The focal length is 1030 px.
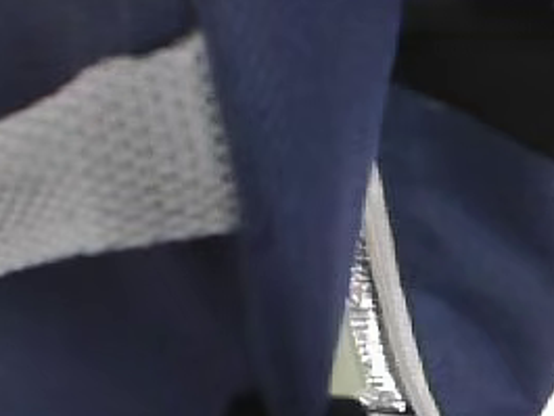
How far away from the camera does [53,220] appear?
11.5 cm

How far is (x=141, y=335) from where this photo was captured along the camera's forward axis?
0.446 feet

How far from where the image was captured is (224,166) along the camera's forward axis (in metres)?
0.11

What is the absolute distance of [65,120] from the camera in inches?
4.37

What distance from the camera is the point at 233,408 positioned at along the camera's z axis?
0.11 meters

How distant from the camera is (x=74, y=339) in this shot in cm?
13.8

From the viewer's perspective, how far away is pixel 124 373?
0.452ft
